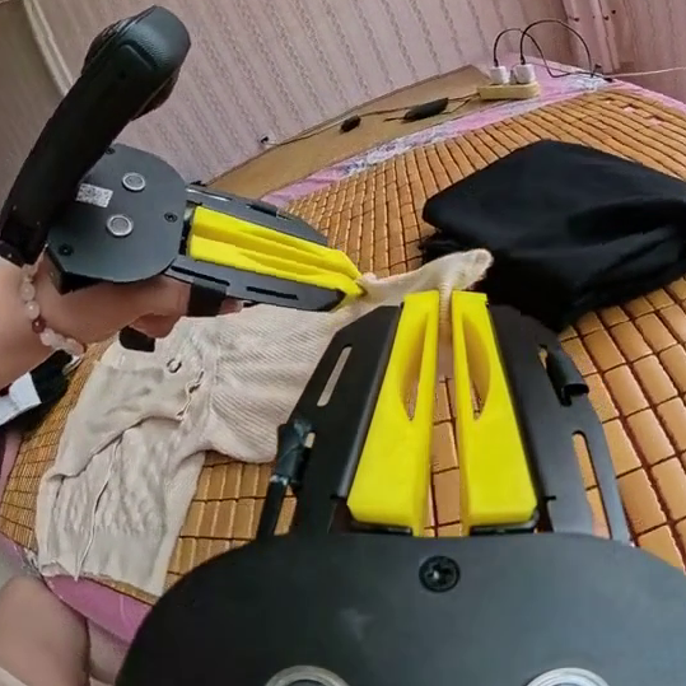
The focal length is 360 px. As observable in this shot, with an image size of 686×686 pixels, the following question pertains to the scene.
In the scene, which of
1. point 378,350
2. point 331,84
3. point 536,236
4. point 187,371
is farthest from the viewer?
point 331,84

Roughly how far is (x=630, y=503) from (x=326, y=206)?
0.71 metres

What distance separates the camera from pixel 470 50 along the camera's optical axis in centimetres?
124.8

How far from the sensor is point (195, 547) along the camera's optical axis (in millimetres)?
314

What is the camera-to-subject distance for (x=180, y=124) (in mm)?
1696

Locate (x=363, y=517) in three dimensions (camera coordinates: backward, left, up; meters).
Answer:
(-0.064, -0.002, -0.033)

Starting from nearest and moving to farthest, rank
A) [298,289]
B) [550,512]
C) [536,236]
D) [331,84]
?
1. [550,512]
2. [298,289]
3. [536,236]
4. [331,84]

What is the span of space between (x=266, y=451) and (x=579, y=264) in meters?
0.31

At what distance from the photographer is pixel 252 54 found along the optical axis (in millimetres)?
1407

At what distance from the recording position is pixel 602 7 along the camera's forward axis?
0.74 m

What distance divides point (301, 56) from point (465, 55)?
2.645 feet

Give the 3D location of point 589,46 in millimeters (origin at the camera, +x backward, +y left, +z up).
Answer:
(-920, -984, 1277)

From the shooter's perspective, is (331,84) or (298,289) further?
(331,84)

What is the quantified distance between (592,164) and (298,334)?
0.42 meters

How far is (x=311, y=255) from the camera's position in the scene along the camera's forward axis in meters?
0.19

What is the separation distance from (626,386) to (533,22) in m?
1.87

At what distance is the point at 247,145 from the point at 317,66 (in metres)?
0.57

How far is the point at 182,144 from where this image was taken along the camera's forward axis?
5.865 feet

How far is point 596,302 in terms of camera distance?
22.6 cm

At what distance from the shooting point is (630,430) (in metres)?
0.18

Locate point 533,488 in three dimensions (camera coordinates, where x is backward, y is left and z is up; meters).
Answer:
(-0.060, -0.035, -0.029)

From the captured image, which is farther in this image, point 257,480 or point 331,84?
point 331,84

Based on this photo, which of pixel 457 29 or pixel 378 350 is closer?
pixel 378 350
